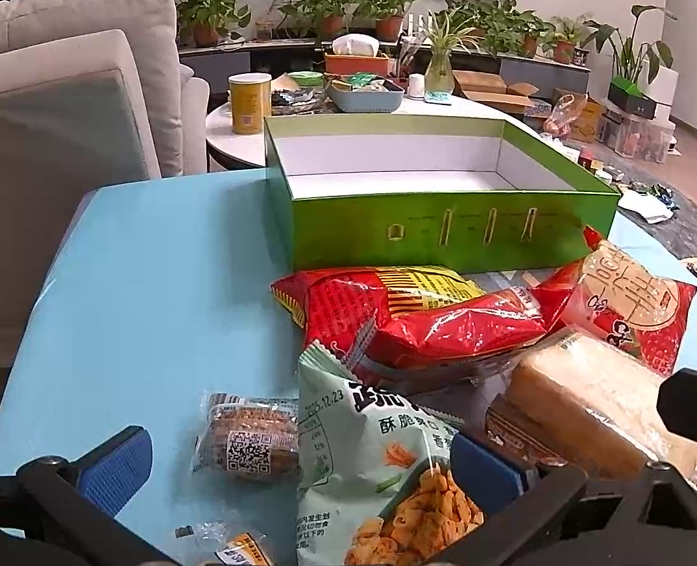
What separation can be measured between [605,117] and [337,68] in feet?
6.57

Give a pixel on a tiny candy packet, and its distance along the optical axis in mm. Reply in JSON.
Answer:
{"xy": [233, 544], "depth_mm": 156}

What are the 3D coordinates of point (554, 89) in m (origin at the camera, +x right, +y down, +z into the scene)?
(1.239, -1.158, 2.543)

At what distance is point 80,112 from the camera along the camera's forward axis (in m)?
0.40

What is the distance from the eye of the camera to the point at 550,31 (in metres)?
2.38

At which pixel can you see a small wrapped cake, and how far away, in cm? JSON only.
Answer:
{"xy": [249, 437], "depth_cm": 20.5}

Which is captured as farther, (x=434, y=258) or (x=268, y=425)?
(x=434, y=258)

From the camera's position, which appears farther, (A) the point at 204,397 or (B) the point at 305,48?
(B) the point at 305,48

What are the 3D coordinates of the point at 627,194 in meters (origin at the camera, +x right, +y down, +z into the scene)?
(0.663, -0.217, 1.001)

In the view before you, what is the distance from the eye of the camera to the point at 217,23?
2.04 meters

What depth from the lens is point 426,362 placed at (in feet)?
0.65

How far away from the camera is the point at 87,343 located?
27.9 cm

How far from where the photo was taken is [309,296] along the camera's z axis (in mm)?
277

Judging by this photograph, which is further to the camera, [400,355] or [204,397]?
[204,397]

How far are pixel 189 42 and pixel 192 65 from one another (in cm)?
15.0

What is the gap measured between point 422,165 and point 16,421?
458 millimetres

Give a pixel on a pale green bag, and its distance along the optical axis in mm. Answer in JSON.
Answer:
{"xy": [366, 463], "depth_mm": 161}

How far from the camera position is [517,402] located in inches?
8.70

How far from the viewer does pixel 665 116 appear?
2.43 m
